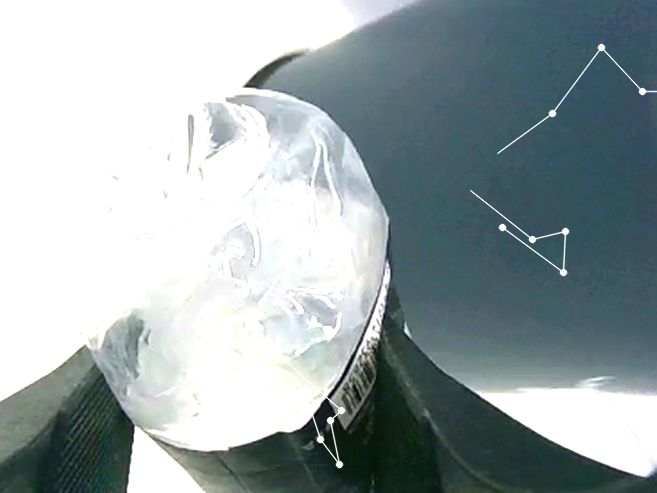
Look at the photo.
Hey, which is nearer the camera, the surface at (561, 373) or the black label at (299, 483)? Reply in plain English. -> The black label at (299, 483), it seems.
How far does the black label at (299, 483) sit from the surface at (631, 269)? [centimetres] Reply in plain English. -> It comes to 19.6 centimeters.
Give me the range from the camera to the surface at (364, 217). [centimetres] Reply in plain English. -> Somewhere near 13.0 centimeters.
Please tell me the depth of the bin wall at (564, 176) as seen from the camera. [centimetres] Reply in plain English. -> I'd say 27.1 centimeters.
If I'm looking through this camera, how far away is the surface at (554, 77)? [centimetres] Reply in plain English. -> It's roughly 27.1 centimeters from the lens.
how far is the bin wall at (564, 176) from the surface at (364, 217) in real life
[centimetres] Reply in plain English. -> roughly 16.5 centimeters
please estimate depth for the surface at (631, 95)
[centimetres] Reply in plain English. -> Depth: 25.0 centimeters.
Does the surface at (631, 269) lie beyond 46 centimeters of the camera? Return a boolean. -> false
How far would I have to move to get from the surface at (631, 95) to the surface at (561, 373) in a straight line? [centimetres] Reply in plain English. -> Looks like 13.2 centimeters.
